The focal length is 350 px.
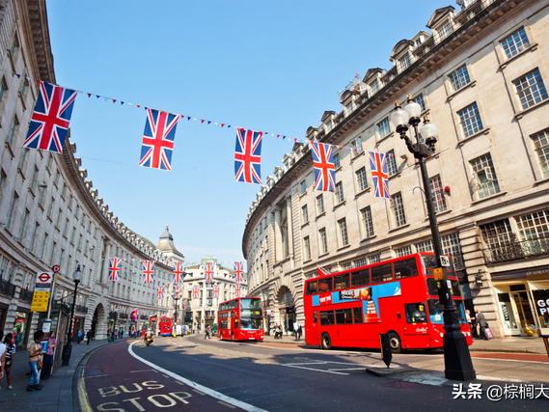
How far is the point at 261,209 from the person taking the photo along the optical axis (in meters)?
51.4

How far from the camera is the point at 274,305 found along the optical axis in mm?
42724

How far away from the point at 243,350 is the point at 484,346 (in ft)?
42.7

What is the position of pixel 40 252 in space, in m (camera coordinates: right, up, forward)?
(-19.24, -3.80, 28.52)

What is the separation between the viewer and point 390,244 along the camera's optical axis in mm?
25678

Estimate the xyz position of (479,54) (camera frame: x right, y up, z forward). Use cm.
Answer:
(1258, 932, 2179)

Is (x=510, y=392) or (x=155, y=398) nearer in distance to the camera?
(x=510, y=392)

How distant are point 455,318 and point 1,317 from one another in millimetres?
25272

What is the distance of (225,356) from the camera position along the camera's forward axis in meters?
18.2

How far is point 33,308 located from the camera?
1387 cm

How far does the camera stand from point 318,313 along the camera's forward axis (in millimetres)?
22515

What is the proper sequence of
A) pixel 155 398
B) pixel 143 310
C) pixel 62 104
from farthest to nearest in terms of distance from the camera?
pixel 143 310 → pixel 62 104 → pixel 155 398

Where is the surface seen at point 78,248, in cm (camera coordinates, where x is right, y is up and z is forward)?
(-2356, -510, 4187)

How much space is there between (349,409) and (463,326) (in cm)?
1204

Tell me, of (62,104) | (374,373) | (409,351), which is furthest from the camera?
(409,351)

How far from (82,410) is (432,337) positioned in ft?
44.4

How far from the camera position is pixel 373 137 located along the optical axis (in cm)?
2897

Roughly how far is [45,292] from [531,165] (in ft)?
77.7

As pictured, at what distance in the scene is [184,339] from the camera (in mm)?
48754

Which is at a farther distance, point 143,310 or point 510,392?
point 143,310

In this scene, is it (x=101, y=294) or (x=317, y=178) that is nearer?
(x=317, y=178)

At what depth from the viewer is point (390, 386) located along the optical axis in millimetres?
8230

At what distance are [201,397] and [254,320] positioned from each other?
26.1 meters
